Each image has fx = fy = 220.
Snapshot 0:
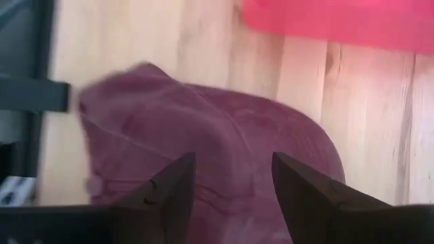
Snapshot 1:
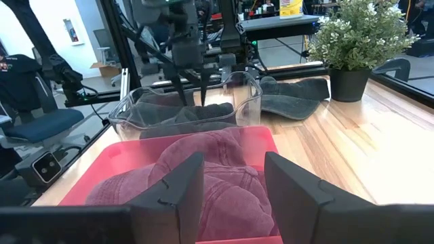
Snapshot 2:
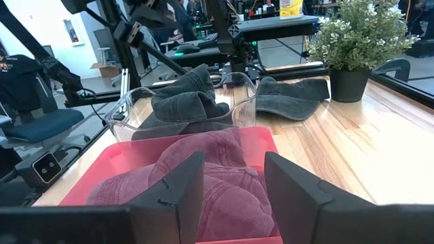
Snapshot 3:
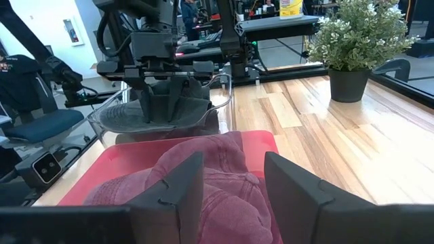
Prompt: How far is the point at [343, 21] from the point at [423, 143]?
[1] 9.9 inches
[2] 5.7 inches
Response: 1

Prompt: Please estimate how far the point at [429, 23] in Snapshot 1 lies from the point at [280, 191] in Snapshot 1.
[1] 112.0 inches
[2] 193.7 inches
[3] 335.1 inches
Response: 2

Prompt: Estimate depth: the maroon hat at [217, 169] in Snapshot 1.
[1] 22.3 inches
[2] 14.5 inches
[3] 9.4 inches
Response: 3

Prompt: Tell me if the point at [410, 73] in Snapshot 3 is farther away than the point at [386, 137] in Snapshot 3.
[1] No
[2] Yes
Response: 2

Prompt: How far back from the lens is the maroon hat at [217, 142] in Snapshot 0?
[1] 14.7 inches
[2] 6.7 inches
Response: 2

